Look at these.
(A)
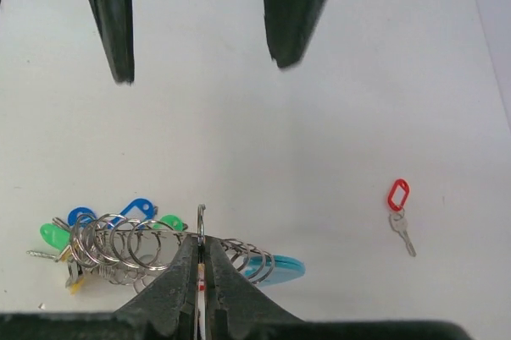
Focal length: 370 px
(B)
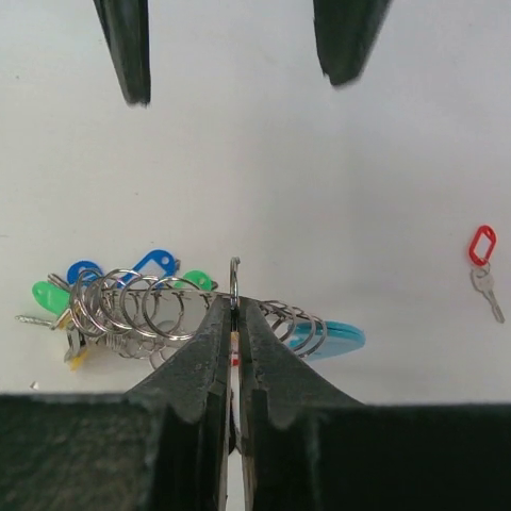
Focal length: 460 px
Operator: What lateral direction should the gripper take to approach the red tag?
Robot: right
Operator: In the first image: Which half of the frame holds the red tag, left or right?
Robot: right
